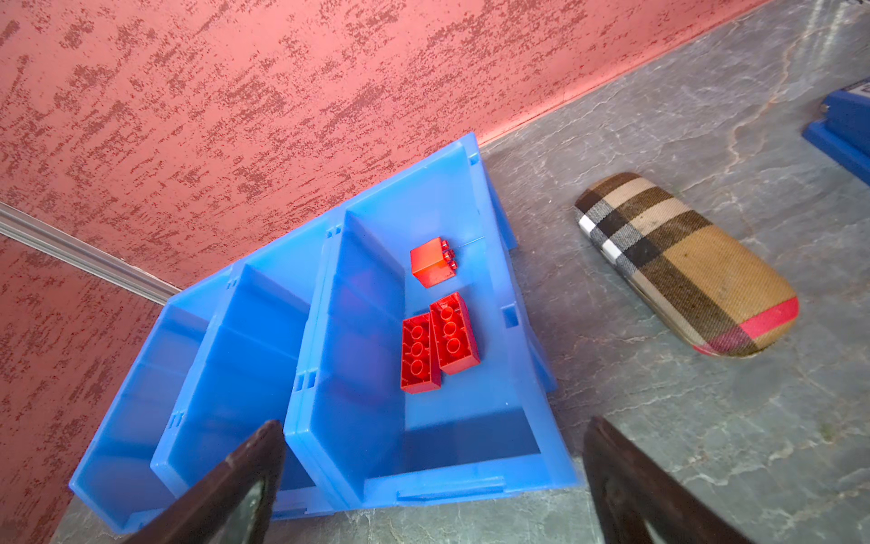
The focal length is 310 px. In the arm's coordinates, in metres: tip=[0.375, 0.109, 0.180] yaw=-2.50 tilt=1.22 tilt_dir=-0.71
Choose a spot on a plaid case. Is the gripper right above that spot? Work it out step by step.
Plaid case: pixel (720, 297)
Where the gripper would land: (529, 479)
Offset right in the image ≈ 0.129 m
Offset up in the image ≈ 0.082 m
Image right, in the arm's axes = (cos(yaw), sin(yaw)) = (cos(-2.50), sin(-2.50)) = (-0.801, -0.598)
Image up, in the arm's axes = (-sin(yaw), cos(yaw)) = (0.598, -0.801)
Move = offset right · image right + offset up · image up = 0.129 · (-0.801, -0.598) + 0.082 · (0.598, -0.801) = (-0.054, -0.143) m
Goal = tip + move = (0.375, 0.109) + (-0.054, -0.143) = (0.321, -0.034) m
Distance to move = √((-0.054)² + (-0.143)²) = 0.153 m
Lined up (within 0.02 m)? 0.153 ≥ 0.02, so no
